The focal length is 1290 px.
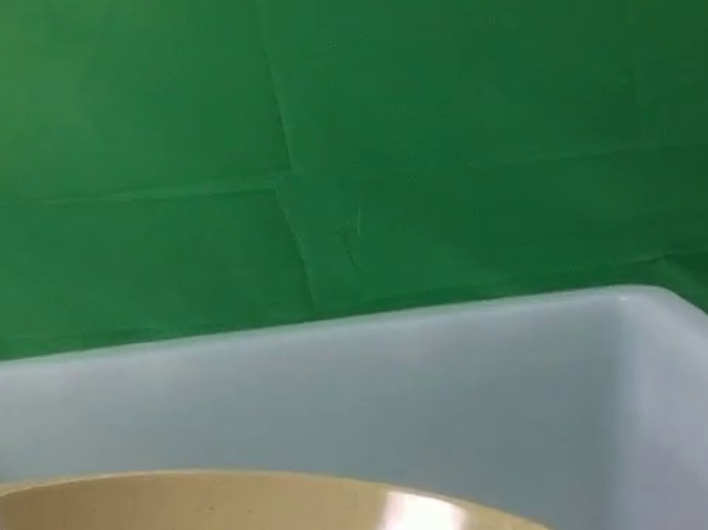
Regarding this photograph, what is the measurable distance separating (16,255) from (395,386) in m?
0.218

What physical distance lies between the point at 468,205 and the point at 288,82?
0.384 feet

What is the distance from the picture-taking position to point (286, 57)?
2.242 ft

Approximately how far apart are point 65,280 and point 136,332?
0.155 feet

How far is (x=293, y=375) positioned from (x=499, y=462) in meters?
0.116

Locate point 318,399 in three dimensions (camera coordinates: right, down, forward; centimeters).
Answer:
(-1.8, 6.9, 65.6)

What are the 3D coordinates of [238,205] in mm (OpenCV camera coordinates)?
(-62, -32, 702)

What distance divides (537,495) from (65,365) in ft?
0.826

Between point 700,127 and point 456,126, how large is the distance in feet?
0.433

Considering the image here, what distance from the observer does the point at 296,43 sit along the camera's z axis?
682mm

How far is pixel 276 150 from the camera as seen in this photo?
0.695m

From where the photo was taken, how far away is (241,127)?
69.1 cm

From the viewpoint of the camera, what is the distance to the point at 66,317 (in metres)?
0.712

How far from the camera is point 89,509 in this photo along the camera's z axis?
417 millimetres

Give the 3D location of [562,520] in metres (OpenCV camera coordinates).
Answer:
(0.110, 0.134, 0.668)

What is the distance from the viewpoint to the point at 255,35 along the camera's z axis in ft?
2.231

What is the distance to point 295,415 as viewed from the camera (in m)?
0.656

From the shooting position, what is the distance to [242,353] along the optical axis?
652 millimetres
